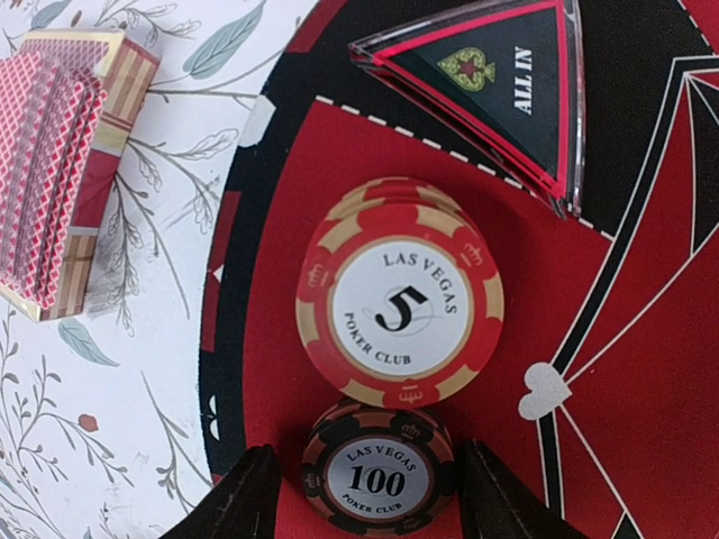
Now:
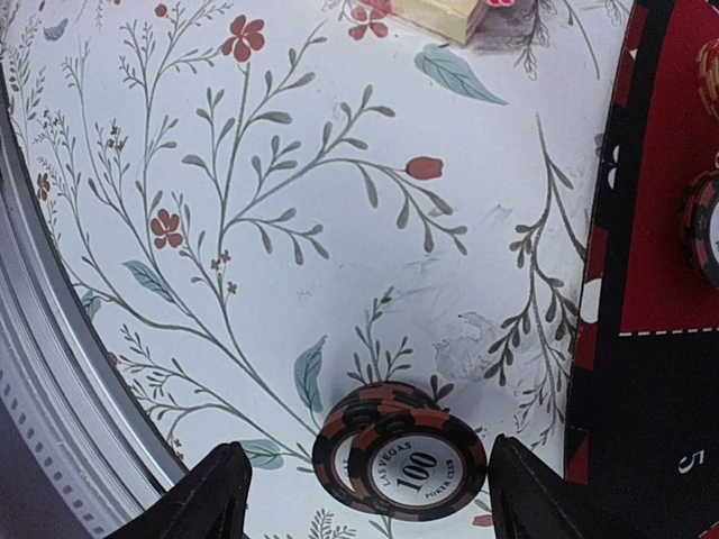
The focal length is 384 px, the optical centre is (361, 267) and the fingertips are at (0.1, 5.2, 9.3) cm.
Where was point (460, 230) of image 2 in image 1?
[123, 469]
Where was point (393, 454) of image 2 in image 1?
out of view
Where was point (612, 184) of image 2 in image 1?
[217, 436]
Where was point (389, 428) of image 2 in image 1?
out of view
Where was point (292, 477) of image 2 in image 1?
out of view
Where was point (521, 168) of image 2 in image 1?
[144, 422]
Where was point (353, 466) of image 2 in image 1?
out of view
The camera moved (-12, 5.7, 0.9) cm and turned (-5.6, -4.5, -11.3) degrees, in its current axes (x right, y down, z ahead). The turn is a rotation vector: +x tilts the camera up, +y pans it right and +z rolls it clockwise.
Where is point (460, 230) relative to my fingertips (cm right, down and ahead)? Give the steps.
Match in image 1: (123, 469)
Lens distortion: too large to triangulate
Depth by eye ~ 11.3 cm
Right of the camera = (x - centre x) * depth / focal length = (460 - 361) * 11.3 / 384 = 2.9 cm
Down from the camera = (y - centre y) * depth / focal length = (230 - 267) * 11.3 / 384 = -1.1 cm
Offset = (right, down, depth) - fingertips = (2.9, -1.1, 11.3) - (0.1, 5.2, 9.3) = (2.8, -6.3, 2.0) cm
Would the fingertips close on that exact spot? no
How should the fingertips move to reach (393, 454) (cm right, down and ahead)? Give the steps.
Match in image 1: out of view, so can't triangulate
Depth by eye ~ 9.6 cm
Right of the camera ~ 0.9 cm
Down from the camera ~ 5.1 cm
Offset = (right, down, depth) - fingertips = (0.9, 5.1, 9.6) - (0.1, 5.2, 9.3) = (0.8, -0.1, 0.3) cm
Would the fingertips close on that exact spot? yes
